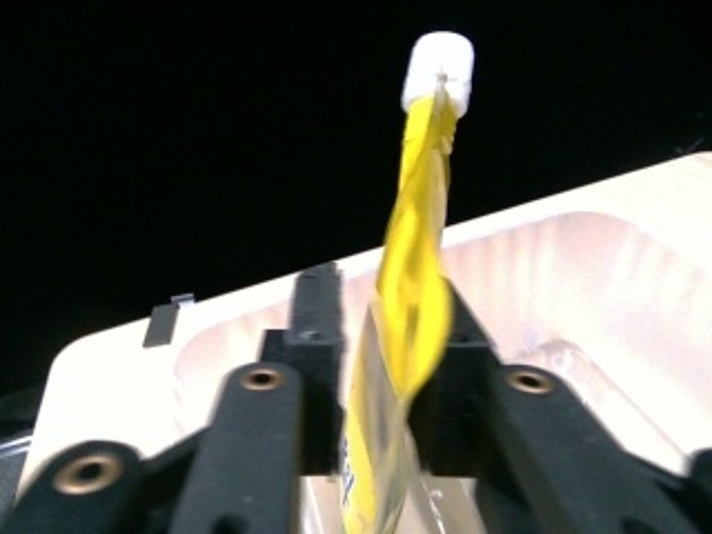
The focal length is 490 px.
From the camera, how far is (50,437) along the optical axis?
11.76 inches

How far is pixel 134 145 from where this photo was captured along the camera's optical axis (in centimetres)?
76.3

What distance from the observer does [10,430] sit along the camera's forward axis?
1.044m

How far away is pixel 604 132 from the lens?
3.607 ft

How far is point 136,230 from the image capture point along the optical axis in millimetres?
841

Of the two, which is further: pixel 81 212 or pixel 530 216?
pixel 81 212

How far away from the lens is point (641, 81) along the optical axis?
1.059 meters

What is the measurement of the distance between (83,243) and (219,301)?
58.0 centimetres

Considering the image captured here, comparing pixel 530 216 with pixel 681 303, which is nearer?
pixel 681 303

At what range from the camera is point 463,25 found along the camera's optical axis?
33.39 inches

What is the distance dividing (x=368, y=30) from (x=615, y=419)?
711mm

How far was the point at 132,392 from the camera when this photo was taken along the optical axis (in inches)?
12.62

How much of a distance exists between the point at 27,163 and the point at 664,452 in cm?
86.3

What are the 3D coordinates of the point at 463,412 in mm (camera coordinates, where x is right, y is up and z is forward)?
(16, -22, 76)

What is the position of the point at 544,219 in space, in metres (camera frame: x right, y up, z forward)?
(0.103, 0.026, 0.274)

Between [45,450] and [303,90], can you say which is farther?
[303,90]

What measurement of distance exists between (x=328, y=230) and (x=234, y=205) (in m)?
0.196
